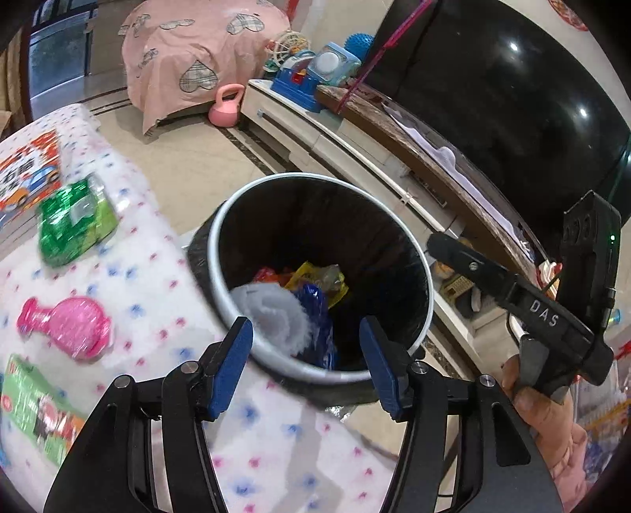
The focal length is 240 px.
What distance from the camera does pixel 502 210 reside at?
0.657 metres

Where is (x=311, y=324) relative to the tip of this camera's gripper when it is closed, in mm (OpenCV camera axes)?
(9, 34, 122)

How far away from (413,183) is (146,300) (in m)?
0.884

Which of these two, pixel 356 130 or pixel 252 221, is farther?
pixel 356 130

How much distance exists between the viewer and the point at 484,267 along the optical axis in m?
0.118

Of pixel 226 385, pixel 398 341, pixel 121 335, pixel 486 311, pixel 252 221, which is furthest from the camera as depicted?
pixel 486 311

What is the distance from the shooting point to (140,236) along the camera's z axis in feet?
0.568

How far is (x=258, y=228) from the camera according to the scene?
25.2 centimetres

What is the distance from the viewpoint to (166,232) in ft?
0.626

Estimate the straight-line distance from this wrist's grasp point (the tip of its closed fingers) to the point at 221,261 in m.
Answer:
0.077

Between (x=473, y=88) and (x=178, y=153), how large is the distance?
1280mm

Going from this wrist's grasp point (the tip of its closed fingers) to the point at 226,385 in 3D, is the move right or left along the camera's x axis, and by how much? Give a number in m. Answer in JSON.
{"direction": "left", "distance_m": 0.028}

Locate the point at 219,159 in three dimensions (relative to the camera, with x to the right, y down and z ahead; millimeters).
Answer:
(-390, -466, 1023)

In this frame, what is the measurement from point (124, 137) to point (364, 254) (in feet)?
4.535

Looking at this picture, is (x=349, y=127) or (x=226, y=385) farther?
(x=349, y=127)

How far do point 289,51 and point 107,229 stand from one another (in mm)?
1300

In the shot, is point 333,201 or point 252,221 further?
point 333,201

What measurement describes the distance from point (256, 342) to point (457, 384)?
0.109 meters

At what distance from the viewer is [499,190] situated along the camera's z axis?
0.641 meters

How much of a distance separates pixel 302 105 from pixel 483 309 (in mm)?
1135

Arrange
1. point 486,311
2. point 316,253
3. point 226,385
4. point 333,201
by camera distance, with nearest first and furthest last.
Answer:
point 226,385, point 333,201, point 316,253, point 486,311

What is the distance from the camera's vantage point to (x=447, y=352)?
2.661 ft

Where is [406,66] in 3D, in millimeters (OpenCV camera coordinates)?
(415, -777, 682)

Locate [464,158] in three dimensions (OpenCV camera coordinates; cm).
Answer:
(58.4, -36.2, 68.2)

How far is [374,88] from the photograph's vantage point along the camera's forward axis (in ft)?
2.734

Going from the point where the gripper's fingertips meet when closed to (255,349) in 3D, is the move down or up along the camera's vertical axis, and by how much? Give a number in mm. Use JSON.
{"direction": "down", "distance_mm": 21}

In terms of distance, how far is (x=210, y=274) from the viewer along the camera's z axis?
0.505 ft
